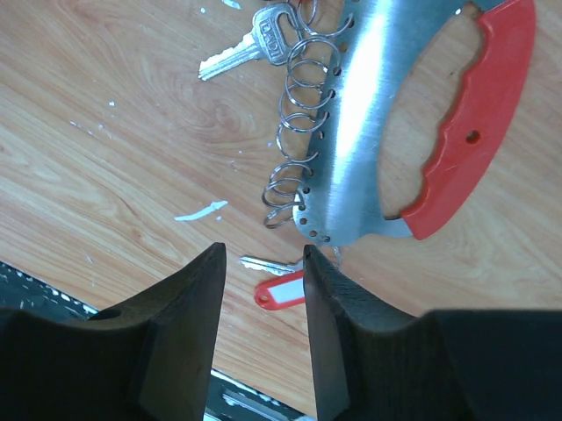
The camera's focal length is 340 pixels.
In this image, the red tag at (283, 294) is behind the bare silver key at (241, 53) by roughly 53 millimetres.
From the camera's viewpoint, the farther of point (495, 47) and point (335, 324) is point (495, 47).
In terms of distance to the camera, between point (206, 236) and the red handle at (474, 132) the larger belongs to point (206, 236).
